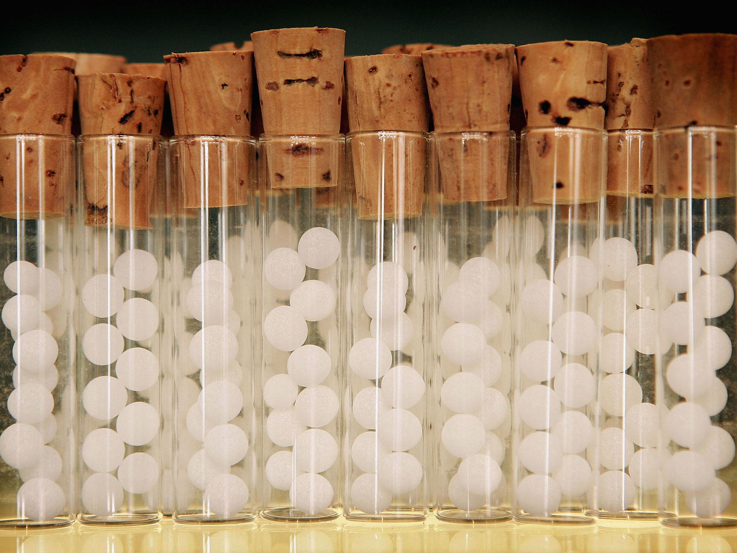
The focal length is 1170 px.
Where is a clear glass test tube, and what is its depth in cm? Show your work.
Pixel: (472, 323)
Edges: (469, 520), (472, 134)
Span in pixels = √((472 − 469)² + (520 − 134)²) = 386 px
Physical span ≈ 3.8 cm
Distance = focal length × physical span / span in pixels = 1170 × 3.8 / 386 = 11.5 cm
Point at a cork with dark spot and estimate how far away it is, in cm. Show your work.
Pixel: (561, 104)
Edges: (560, 203), (563, 40)
Span in pixels = √((563 − 560)² + (203 − 40)²) = 163 px
Physical span ≈ 1.6 cm
Distance = focal length × physical span / span in pixels = 1170 × 1.6 / 163 = 11.5 cm
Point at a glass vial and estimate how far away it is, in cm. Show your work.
Pixel: (556, 321)
Edges: (550, 519), (562, 130)
Span in pixels = √((562 − 550)² + (519 − 130)²) = 389 px
Physical span ≈ 3.8 cm
Distance = focal length × physical span / span in pixels = 1170 × 3.8 / 389 = 11.4 cm
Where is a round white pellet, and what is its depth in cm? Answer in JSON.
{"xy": [542, 301], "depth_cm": 11.4}
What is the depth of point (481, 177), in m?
0.114
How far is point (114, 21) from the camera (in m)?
0.138
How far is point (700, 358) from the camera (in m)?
0.113
